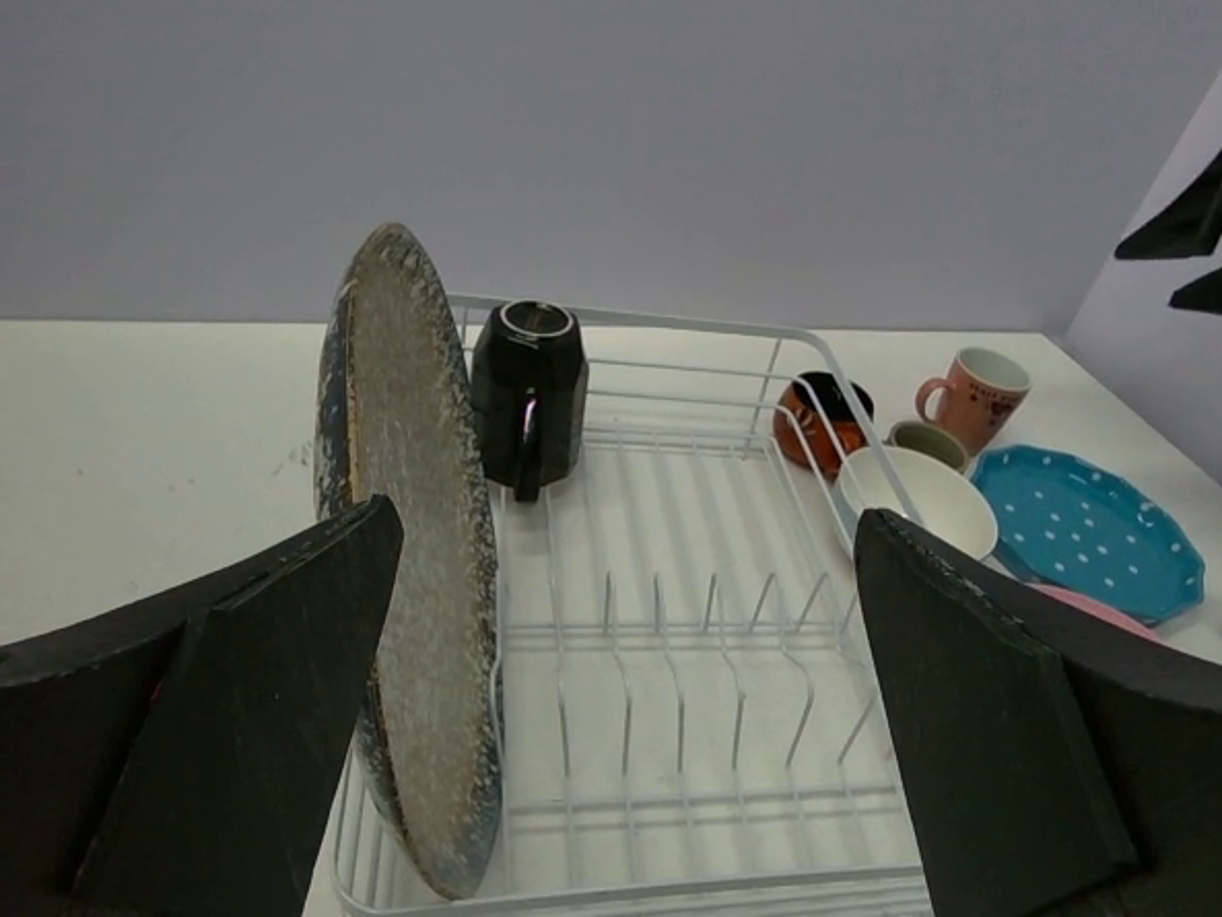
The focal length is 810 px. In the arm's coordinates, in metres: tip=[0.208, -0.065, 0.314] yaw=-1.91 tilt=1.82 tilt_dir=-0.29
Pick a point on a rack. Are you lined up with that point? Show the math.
Rack: pixel (697, 761)
Where the gripper would land if lowered straight down: below the image
Gap right in the image ≈ 0.093 m
Gap up in the image ≈ 0.145 m
Image right, in the arm's axes = (cos(yaw), sin(yaw)) = (cos(-1.91), sin(-1.91)) = (-0.333, -0.943)
Image up, in the arm's axes = (-sin(yaw), cos(yaw)) = (0.943, -0.333)
Move = gap right × image right + gap up × image up = 0.093 × (-0.333, -0.943) + 0.145 × (0.943, -0.333) = (0.106, -0.136) m
New position = tip + move = (0.208, -0.065) + (0.106, -0.136) = (0.314, -0.201) m
Length of the move = √(0.106² + (-0.136)²) = 0.172 m
Lined up (within 0.02 m)? 0.172 ≥ 0.02, so no
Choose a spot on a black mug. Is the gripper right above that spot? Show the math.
Black mug: pixel (528, 361)
Where the gripper would land if lowered straight down: below the image
Gap right in the image ≈ -0.042 m
Gap up in the image ≈ 0.324 m
Image right, in the arm's axes = (cos(yaw), sin(yaw)) = (cos(-1.91), sin(-1.91)) = (-0.333, -0.943)
Image up, in the arm's axes = (-sin(yaw), cos(yaw)) = (0.943, -0.333)
Move = gap right × image right + gap up × image up = -0.042 × (-0.333, -0.943) + 0.324 × (0.943, -0.333) = (0.320, -0.068) m
New position = tip + move = (0.208, -0.065) + (0.320, -0.068) = (0.528, -0.133) m
Length of the move = √(0.320² + (-0.068)²) = 0.327 m
Lined up (within 0.02 m)? 0.327 ≥ 0.02, so no
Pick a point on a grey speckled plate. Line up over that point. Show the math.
Grey speckled plate: pixel (396, 431)
Where the gripper would land if lowered straight down: below the image
Gap right in the image ≈ -0.083 m
Gap up in the image ≈ 0.164 m
Image right, in the arm's axes = (cos(yaw), sin(yaw)) = (cos(-1.91), sin(-1.91)) = (-0.333, -0.943)
Image up, in the arm's axes = (-sin(yaw), cos(yaw)) = (0.943, -0.333)
Move = gap right × image right + gap up × image up = -0.083 × (-0.333, -0.943) + 0.164 × (0.943, -0.333) = (0.182, 0.024) m
New position = tip + move = (0.208, -0.065) + (0.182, 0.024) = (0.390, -0.041) m
Length of the move = √(0.182² + 0.024²) = 0.184 m
Lined up already (within 0.02 m)? 0.184 ≥ 0.02, so no
